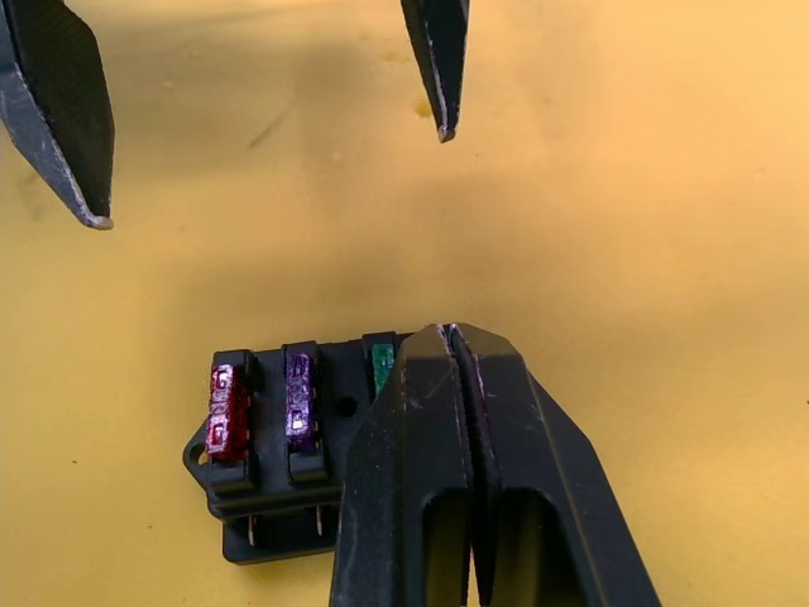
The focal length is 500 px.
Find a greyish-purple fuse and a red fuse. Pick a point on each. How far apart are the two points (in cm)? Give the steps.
Greyish-purple fuse: at (298, 363), depth ≈ 11.0 cm
Red fuse: at (229, 433), depth ≈ 10.4 cm
Offset across the image ≈ 1.9 cm
Depth offset = 11.0 - 10.4 = 0.6 cm
Distance = √(offset across the image² + depth offset²) = √(1.9² + 0.6²) = 2.0 cm
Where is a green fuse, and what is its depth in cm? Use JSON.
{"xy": [383, 350], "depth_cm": 11.2}
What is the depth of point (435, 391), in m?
0.071
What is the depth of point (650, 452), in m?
0.110
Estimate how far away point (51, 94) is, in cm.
9.7
